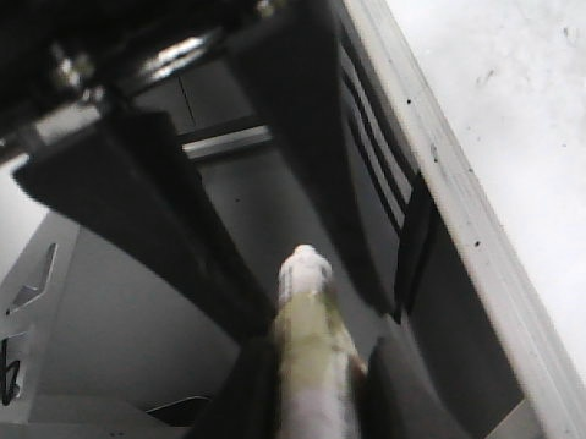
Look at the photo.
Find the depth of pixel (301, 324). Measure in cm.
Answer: 11.3cm
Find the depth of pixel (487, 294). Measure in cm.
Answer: 22.2cm
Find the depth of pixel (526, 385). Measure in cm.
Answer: 20.5cm
